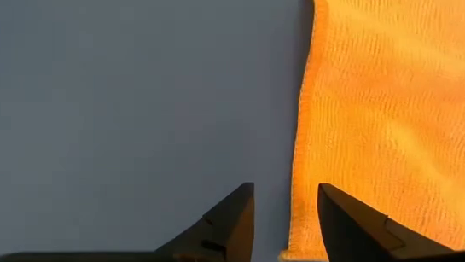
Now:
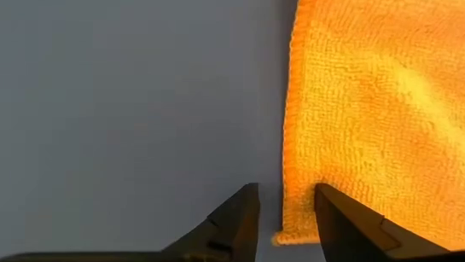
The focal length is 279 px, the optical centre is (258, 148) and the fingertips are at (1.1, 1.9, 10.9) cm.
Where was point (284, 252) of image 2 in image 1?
out of view
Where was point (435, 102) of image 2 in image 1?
[419, 148]
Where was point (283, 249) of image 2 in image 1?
out of view
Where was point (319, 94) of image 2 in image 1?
[322, 138]
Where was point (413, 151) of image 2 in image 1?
[400, 189]
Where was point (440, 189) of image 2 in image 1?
[424, 221]
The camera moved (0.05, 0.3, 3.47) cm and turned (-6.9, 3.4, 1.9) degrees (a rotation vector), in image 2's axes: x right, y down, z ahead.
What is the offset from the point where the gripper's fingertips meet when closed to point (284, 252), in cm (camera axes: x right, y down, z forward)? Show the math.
Same point in image 1: out of view, so can't triangulate
Depth ≈ 10.8 cm
Right of the camera = (x - centre x) * depth / focal length = (284 - 258) * 10.8 / 279 = 1.0 cm
Down from the camera = (y - centre y) * depth / focal length = (252 - 148) * 10.8 / 279 = 4.0 cm
Offset = (right, down, depth) - fingertips = (1.0, 4.0, 10.8) - (1.1, 1.9, 10.9) = (-0.1, 2.1, -0.1) cm
Between the fingers? no
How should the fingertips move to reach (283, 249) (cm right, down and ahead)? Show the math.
Same point in image 1: out of view, so can't triangulate
Depth ≈ 10.8 cm
Right of the camera = (x - centre x) * depth / focal length = (283 - 258) * 10.8 / 279 = 1.0 cm
Down from the camera = (y - centre y) * depth / focal length = (249 - 148) * 10.8 / 279 = 3.9 cm
Offset = (right, down, depth) - fingertips = (1.0, 3.9, 10.8) - (1.1, 1.9, 10.9) = (-0.1, 2.0, -0.1) cm
Between the fingers? no
